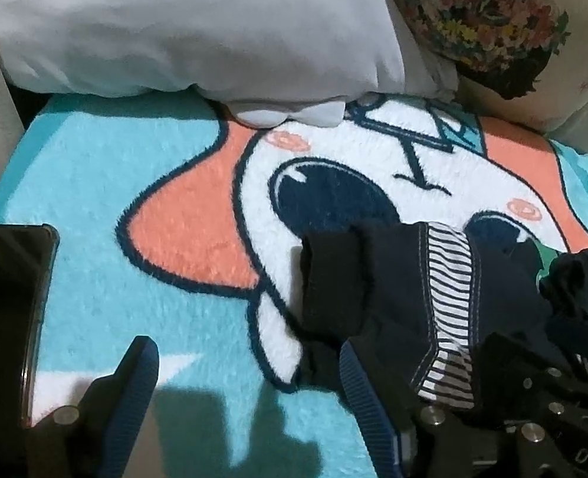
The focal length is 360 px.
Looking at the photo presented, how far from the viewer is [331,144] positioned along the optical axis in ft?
0.98

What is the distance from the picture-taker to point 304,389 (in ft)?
0.65

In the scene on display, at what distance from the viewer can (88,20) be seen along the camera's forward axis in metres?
0.19

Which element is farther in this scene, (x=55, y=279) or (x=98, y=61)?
(x=98, y=61)

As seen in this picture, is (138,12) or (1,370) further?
(138,12)

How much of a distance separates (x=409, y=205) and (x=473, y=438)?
0.748 feet

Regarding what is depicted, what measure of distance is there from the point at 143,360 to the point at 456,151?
0.33 m

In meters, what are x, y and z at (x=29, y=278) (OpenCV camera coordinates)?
(-0.170, 0.025, 0.188)

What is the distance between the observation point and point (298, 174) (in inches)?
10.88

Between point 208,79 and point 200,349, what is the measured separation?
7.67 inches

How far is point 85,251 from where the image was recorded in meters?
0.21

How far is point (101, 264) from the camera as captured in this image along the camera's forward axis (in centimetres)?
21.0

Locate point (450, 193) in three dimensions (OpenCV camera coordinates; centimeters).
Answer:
(13.8, -4.0, 29.7)

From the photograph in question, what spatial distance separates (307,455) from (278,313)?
0.09 meters

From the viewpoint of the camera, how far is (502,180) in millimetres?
320

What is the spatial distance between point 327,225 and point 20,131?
302 mm

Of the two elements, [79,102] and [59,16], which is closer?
[59,16]

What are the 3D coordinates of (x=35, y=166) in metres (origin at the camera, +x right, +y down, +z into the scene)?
(-0.206, -0.061, 0.235)

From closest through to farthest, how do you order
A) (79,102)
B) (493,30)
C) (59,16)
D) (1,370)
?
(1,370) → (59,16) → (493,30) → (79,102)

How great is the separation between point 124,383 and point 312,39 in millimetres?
246

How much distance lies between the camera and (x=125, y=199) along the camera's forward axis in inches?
9.30

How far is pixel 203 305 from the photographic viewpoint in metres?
0.21

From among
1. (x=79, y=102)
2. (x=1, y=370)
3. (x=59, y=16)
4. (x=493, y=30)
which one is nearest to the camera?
(x=1, y=370)
